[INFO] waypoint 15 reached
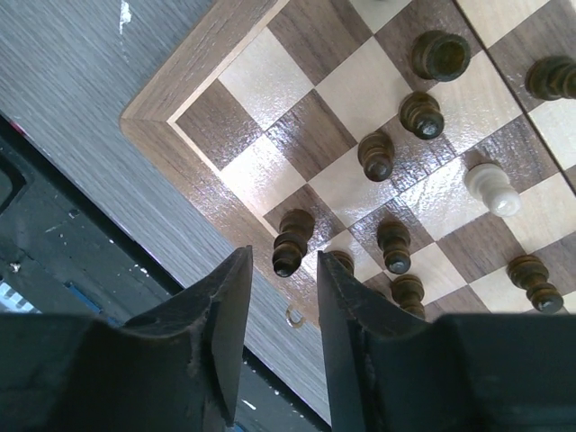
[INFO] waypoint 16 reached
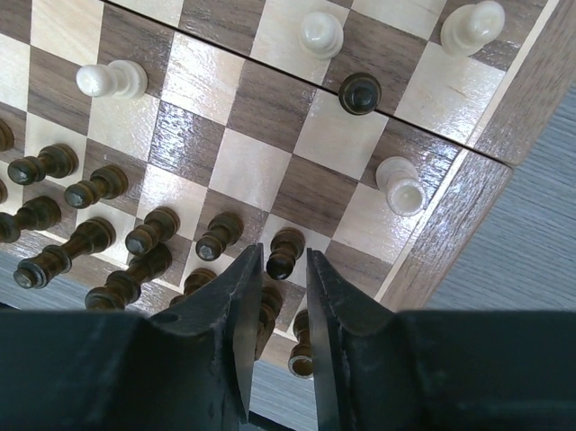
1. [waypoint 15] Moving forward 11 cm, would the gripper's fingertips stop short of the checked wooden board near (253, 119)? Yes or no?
no
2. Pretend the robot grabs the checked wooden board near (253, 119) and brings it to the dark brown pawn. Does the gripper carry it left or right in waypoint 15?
right
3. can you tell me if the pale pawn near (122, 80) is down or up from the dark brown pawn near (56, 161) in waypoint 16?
up
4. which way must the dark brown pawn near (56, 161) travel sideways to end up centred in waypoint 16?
right
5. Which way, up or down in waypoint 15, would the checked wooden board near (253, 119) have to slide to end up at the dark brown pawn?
down
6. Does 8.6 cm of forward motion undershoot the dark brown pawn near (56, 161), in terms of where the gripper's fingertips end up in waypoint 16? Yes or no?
no
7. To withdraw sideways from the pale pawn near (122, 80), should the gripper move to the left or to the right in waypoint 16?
right
